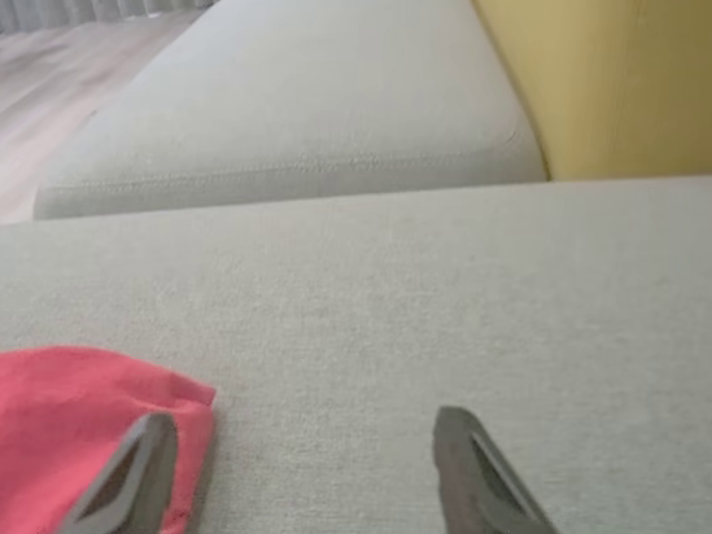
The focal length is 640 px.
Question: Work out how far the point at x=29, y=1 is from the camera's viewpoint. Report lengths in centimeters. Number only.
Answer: 370.7

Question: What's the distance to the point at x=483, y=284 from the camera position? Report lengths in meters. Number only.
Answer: 0.348

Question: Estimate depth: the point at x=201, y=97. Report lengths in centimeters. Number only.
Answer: 77.7

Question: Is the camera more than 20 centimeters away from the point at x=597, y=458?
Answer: yes

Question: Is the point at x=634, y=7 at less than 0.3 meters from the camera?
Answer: no

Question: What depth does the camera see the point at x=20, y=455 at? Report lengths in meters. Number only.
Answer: 0.203

